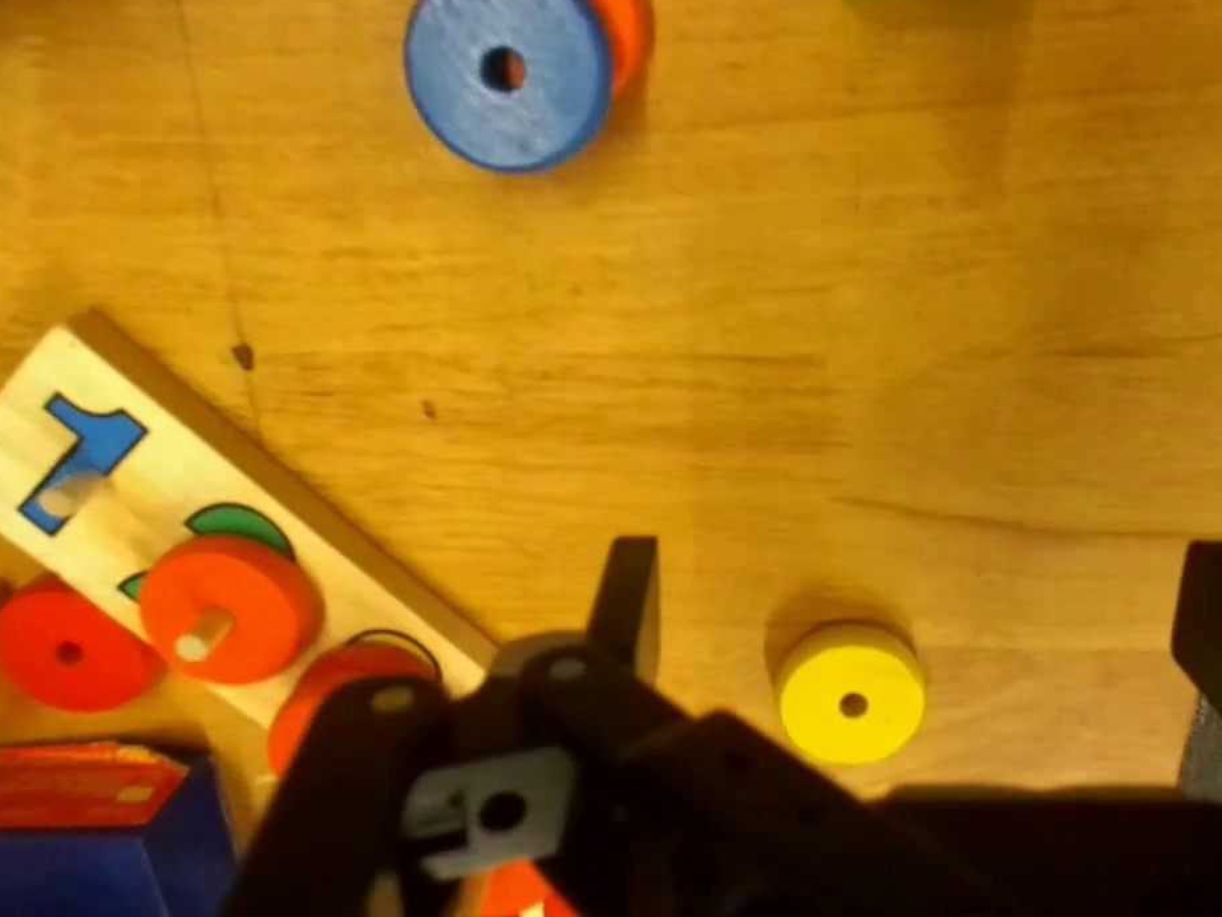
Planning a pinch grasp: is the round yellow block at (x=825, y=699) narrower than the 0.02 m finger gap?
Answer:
no
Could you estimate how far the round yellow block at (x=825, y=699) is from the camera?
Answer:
0.238 m
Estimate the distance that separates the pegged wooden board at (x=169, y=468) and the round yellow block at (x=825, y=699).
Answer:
0.160 m
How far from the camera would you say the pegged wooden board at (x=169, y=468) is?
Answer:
0.217 m
